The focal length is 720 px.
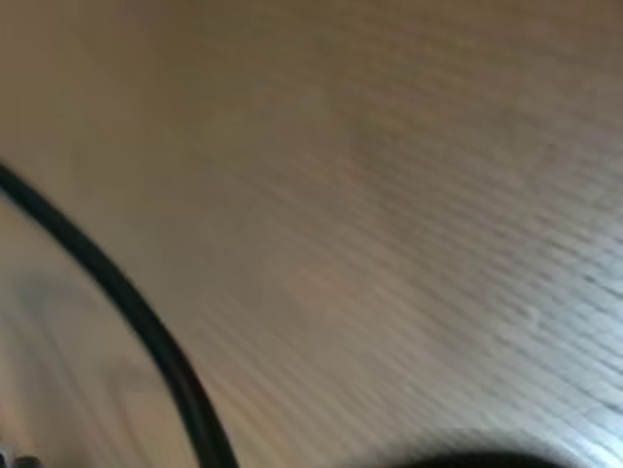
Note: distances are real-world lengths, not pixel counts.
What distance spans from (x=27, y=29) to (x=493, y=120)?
0.247 meters

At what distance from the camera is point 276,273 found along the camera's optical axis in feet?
0.738

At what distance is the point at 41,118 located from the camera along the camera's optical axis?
0.335 metres

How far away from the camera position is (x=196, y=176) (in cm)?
24.8

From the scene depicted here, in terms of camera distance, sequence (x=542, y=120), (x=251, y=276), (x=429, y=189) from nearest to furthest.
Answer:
(x=542, y=120), (x=429, y=189), (x=251, y=276)

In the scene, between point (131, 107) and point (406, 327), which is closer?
point (406, 327)

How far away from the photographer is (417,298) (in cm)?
18.2

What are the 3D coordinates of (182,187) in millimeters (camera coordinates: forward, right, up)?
(256, -45, 16)

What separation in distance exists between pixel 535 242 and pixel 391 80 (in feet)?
0.174

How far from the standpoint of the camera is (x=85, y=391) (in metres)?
0.367

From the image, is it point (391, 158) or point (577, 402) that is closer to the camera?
point (577, 402)

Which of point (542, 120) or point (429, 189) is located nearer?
point (542, 120)

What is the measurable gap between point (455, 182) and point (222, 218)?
0.098 metres

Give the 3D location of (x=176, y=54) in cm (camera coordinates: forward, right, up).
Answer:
(24.1, -4.5, 5.9)

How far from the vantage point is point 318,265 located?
20.9 centimetres

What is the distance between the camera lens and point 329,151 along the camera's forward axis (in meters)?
0.196

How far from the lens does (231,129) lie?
0.228 metres

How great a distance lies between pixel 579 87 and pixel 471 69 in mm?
26

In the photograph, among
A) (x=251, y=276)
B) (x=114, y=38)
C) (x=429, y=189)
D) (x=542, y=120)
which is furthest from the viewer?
(x=114, y=38)

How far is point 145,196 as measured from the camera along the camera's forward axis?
0.908ft

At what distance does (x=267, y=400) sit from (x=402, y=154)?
0.356 feet

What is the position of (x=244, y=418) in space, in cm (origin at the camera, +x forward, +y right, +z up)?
(25.7, -2.4, -6.6)

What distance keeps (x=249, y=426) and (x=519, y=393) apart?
0.120 metres
